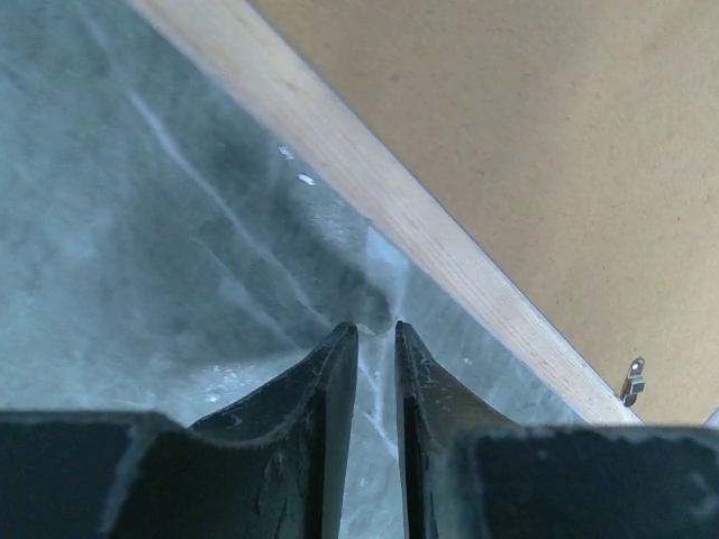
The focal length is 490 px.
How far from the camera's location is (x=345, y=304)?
0.148 m

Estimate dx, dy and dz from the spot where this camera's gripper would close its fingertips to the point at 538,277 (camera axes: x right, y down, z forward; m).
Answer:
(0.055, -0.016, 0.007)

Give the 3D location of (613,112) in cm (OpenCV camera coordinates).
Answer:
(7.8, -4.8, 14.3)

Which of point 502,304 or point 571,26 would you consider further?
point 502,304

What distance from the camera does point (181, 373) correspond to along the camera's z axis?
139mm

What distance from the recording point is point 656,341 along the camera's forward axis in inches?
7.59

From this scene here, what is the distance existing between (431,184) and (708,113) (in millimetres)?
108

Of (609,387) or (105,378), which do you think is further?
(609,387)

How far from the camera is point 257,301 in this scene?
0.453 ft

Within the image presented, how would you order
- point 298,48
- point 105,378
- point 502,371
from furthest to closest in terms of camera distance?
point 502,371, point 105,378, point 298,48

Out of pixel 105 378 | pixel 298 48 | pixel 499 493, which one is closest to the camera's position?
pixel 499 493

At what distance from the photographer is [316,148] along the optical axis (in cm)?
11.4

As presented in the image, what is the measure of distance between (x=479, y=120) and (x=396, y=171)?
29 millimetres

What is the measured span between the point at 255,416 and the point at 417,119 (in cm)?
8.3

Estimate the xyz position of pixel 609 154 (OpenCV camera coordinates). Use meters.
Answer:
(0.080, -0.037, 0.149)

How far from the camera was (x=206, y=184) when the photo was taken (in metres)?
0.122

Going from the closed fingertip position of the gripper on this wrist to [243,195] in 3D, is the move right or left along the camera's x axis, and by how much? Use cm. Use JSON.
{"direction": "left", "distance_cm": 3.4}

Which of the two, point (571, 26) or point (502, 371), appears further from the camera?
point (502, 371)

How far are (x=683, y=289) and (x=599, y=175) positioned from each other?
75 millimetres

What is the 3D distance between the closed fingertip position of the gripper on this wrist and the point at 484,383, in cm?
6.1

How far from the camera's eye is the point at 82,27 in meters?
0.102

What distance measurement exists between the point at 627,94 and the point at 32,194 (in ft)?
0.529

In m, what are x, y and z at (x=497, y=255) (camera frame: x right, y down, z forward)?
(0.043, -0.004, 0.147)

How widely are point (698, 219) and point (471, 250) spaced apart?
0.104 metres

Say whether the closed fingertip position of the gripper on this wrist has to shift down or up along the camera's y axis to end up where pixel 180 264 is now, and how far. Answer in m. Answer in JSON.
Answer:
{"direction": "up", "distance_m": 0.020}

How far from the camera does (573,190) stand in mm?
149

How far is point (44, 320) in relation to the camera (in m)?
0.121
